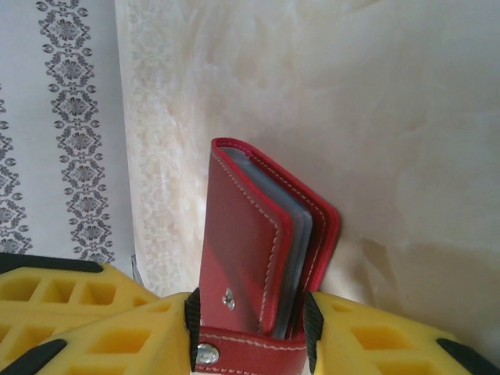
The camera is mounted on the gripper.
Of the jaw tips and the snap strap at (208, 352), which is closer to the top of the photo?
the jaw tips

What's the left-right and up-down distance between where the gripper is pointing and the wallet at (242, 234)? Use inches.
left: 0.1 inches, up: 0.3 inches

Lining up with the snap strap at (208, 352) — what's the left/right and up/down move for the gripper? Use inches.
left: 0.6 inches, down: 0.9 inches

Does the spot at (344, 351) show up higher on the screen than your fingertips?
nope

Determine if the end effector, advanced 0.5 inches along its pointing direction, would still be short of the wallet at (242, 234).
yep

